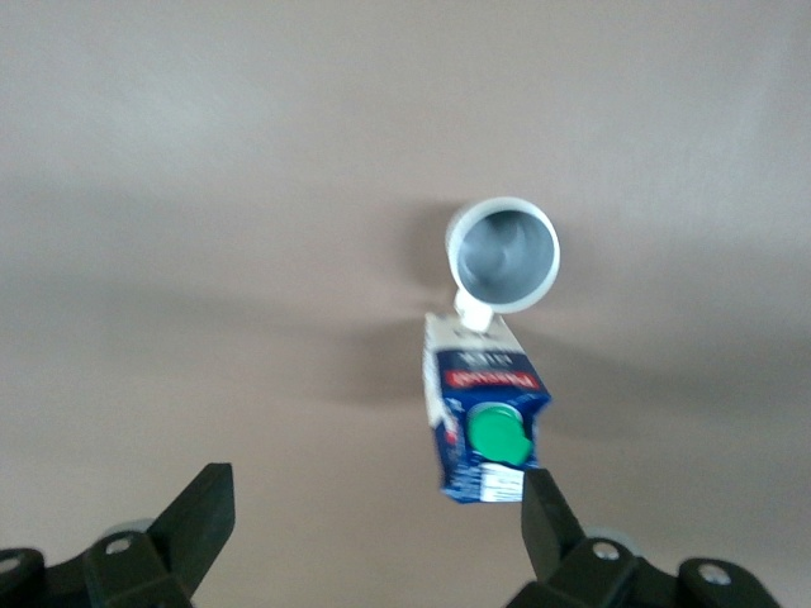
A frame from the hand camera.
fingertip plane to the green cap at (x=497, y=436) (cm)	13.0
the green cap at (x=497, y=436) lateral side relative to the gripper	right
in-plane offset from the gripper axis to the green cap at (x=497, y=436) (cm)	6.3 to the right, 2.6 down
